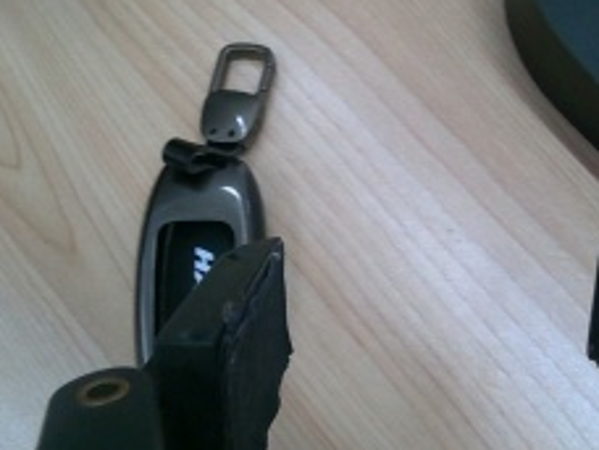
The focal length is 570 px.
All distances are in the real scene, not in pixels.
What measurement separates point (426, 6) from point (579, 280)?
0.12 meters

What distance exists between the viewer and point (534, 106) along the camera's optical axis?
0.660 ft

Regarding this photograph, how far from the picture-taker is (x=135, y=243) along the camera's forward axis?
0.21m

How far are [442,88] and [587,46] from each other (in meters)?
0.06

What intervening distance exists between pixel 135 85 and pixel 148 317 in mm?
94

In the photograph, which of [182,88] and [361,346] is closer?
[361,346]

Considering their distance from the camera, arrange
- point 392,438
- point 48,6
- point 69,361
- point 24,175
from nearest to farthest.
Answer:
point 392,438
point 69,361
point 24,175
point 48,6

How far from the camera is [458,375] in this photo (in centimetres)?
17.8

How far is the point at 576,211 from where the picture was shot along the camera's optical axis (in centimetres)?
18.7

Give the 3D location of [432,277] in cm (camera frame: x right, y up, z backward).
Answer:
(4.5, -1.8, -18.9)

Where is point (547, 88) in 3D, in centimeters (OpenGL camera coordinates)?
(9.0, 5.0, -19.8)

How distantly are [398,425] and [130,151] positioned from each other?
0.445 feet

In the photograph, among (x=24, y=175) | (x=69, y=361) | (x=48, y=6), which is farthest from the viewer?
(x=48, y=6)

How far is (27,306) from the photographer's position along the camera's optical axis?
208 millimetres

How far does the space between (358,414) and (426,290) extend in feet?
0.15

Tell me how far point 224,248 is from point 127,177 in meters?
0.06

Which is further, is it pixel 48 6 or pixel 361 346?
pixel 48 6

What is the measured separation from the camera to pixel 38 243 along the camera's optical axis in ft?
0.70

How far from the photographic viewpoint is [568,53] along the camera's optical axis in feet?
0.58

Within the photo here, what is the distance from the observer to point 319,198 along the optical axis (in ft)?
0.67

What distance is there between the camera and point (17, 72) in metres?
0.24

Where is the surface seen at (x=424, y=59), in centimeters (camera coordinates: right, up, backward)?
(4.8, 6.3, -21.4)

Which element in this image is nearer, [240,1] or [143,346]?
[143,346]
